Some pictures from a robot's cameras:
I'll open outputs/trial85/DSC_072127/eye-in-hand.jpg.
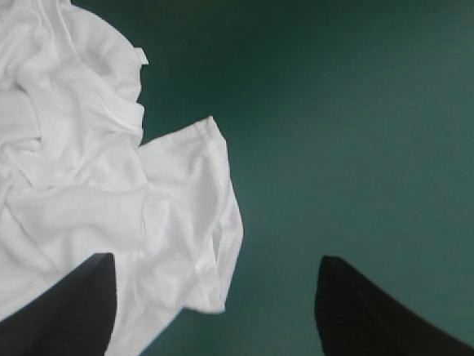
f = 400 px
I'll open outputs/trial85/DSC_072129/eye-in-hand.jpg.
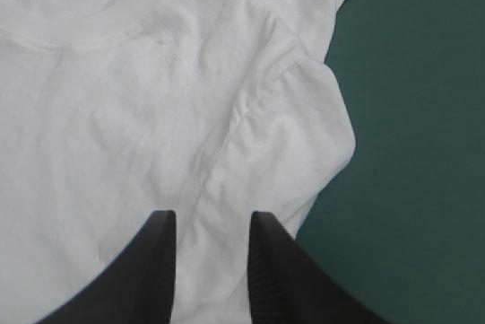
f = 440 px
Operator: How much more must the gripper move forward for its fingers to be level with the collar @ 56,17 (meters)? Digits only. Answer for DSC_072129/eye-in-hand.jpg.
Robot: 0.215
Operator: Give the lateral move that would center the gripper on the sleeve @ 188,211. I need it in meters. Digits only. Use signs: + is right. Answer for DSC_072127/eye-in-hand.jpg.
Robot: -0.022
